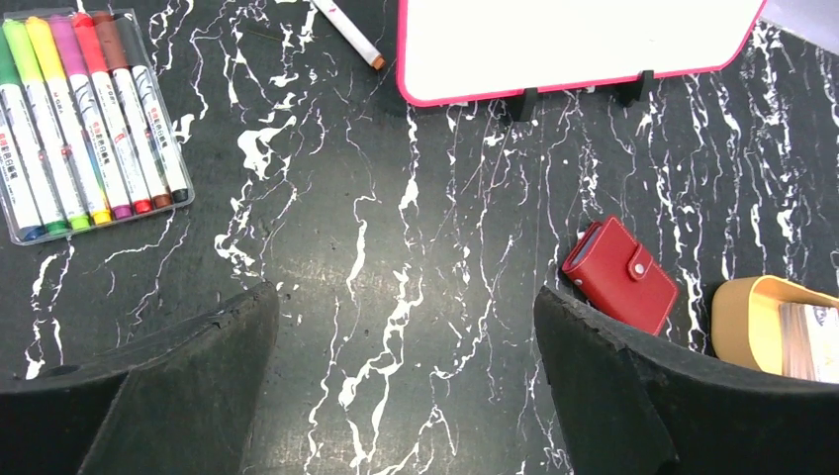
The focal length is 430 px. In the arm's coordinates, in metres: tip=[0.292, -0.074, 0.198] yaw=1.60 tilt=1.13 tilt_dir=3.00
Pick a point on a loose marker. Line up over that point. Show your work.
Loose marker: at (349, 33)
Going straight down, the gripper lands at: (323, 317)
Error right in the image ≈ 0.009 m
Error up in the image ≈ 0.236 m
Image right, in the arm's axes = (cos(yaw), sin(yaw)) = (cos(1.60), sin(1.60)) = (-0.029, 1.000)
Image up, in the arm's axes = (-sin(yaw), cos(yaw)) = (-1.000, -0.029)
Move = error right × image right + error up × image up = 0.009 × (-0.029, 1.000) + 0.236 × (-1.000, -0.029) = (-0.236, 0.002) m
Goal = tip + move = (0.292, -0.074) + (-0.236, 0.002) = (0.056, -0.072) m
Distance to move = √((-0.236)² + 0.002²) = 0.236 m
Already lined up (within 0.02 m)? 0.236 ≥ 0.02, so no
